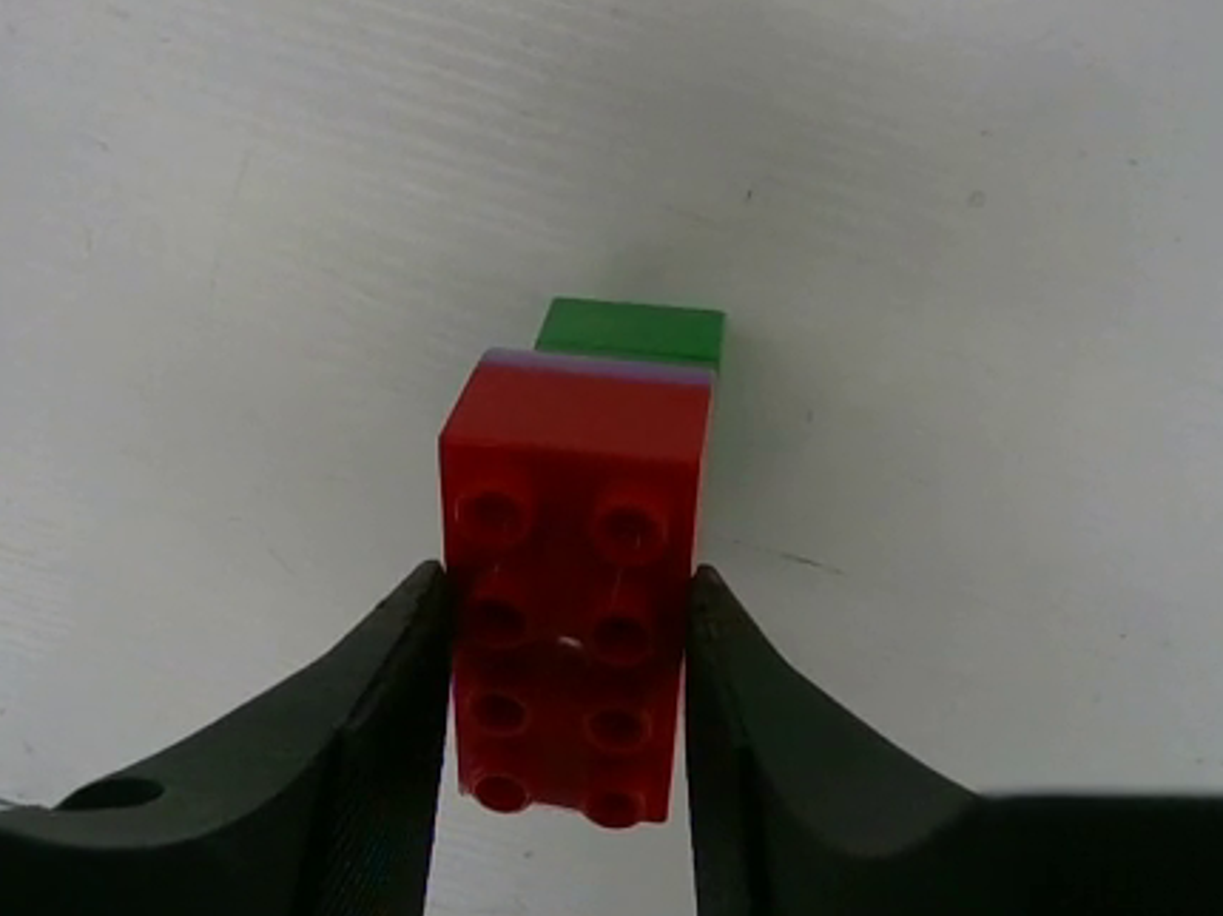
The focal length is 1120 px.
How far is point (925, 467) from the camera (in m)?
0.215
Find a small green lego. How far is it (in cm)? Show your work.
Pixel: (581, 325)
Opposite edges: (544, 320), (722, 343)
Size in pixels = sqrt((722 - 544)^2 + (343 - 320)^2) = 179 px
Real size: about 3.1 cm
Depth = focal length * real size / size in pixels = 1120 * 3.1 / 179 = 19.4 cm
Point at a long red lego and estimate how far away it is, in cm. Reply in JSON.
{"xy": [570, 453], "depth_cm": 13.2}
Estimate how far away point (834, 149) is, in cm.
18.5
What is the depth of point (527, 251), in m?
0.201
